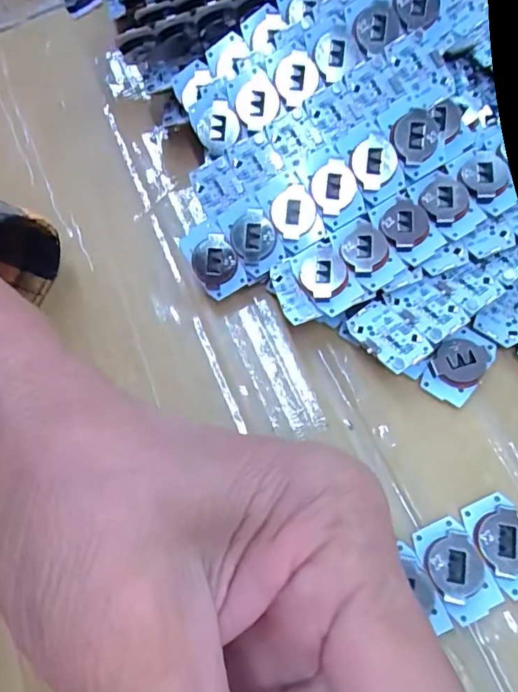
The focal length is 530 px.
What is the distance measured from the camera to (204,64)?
22.1cm

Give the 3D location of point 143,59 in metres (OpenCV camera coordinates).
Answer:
(-0.054, -0.134, 0.248)

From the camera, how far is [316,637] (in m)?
0.100

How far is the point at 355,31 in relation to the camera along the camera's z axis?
0.680 feet

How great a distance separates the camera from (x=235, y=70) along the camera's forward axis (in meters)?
0.217

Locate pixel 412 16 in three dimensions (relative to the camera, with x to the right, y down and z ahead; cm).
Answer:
(6.0, -12.8, 20.6)

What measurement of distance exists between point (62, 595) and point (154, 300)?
0.150m

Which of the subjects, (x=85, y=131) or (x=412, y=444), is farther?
(x=85, y=131)

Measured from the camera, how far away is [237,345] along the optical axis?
8.47 inches

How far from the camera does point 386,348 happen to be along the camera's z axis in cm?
18.9

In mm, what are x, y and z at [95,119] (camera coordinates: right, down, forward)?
(-85, -117, 274)

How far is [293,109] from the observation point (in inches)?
8.25

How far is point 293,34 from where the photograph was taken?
21.3 cm

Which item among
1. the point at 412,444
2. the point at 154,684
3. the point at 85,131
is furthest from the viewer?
the point at 85,131

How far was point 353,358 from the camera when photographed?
205 mm

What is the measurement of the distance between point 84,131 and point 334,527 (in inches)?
9.98

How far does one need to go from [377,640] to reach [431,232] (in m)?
0.147

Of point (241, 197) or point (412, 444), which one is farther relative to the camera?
point (241, 197)

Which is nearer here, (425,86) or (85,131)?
(425,86)

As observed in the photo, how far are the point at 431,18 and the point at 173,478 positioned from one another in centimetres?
20.3

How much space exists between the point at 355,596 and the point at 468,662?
0.301 feet

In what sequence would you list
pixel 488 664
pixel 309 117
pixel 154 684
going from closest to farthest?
pixel 154 684 < pixel 488 664 < pixel 309 117

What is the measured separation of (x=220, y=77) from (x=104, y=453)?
6.78 inches
